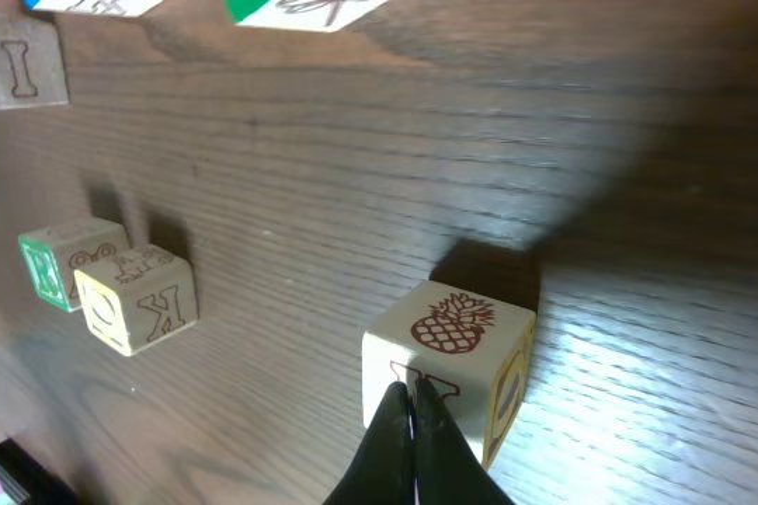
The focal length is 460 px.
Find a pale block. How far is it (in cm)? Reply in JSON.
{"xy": [135, 286], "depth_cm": 16.6}
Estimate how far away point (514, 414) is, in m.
0.113
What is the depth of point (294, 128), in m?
0.131
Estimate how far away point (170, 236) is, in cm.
18.4
